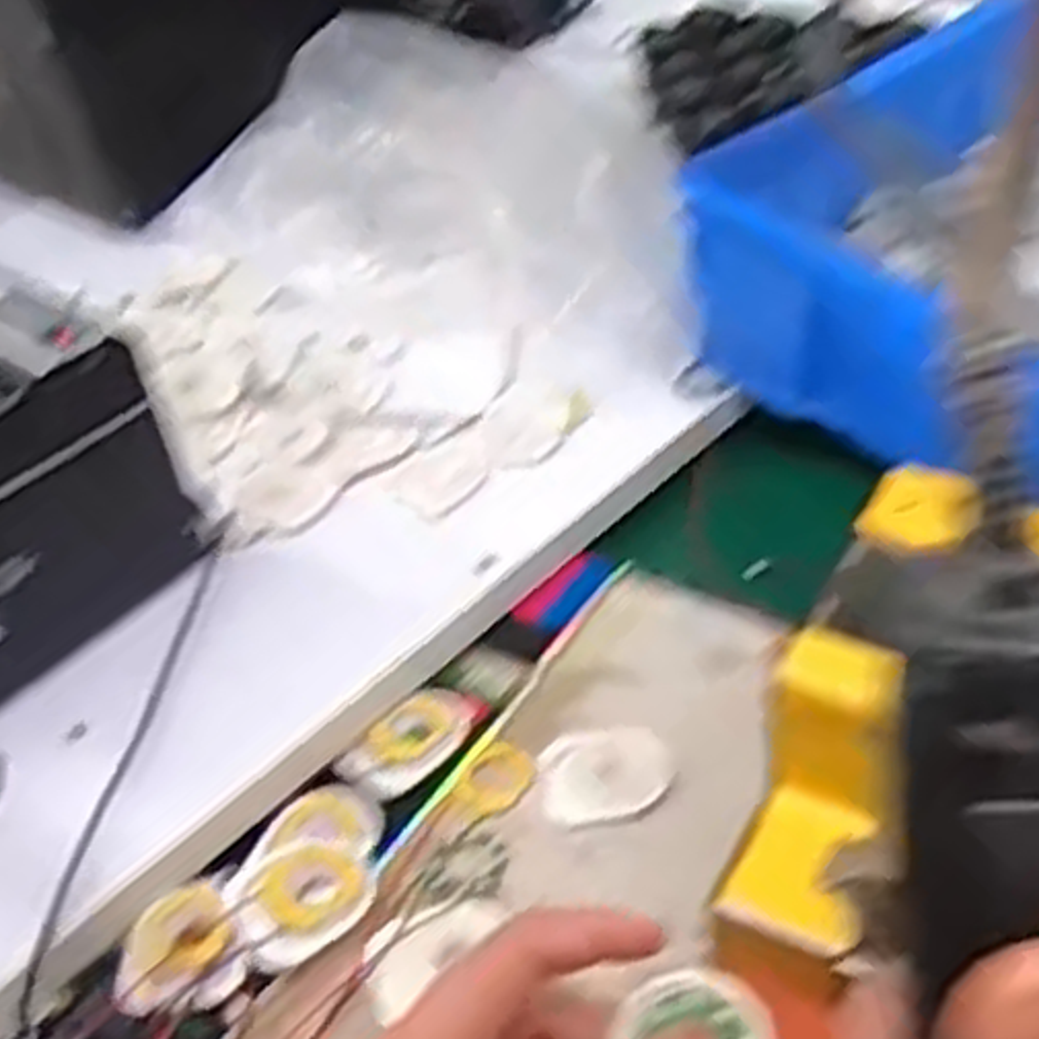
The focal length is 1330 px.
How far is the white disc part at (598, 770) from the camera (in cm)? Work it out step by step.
Opposite edges: (537, 774), (676, 774)
Physical size: about 6.4 cm
Size in the image = 676 - 537 = 139 px
Depth = focal length * physical size / size in the image = 1330 * 6.4 / 139 = 61.2 cm
